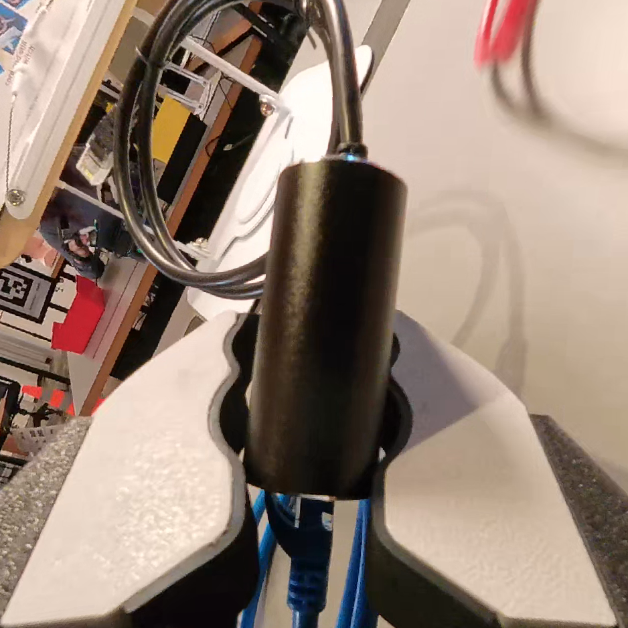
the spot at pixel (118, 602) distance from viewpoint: 6 centimetres
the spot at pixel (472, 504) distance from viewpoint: 7 centimetres
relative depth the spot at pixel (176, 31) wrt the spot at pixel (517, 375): 4 centimetres
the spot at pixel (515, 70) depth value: 25 centimetres
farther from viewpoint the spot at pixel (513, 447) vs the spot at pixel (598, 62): the spot at pixel (598, 62)
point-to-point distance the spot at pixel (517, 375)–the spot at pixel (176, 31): 18 centimetres
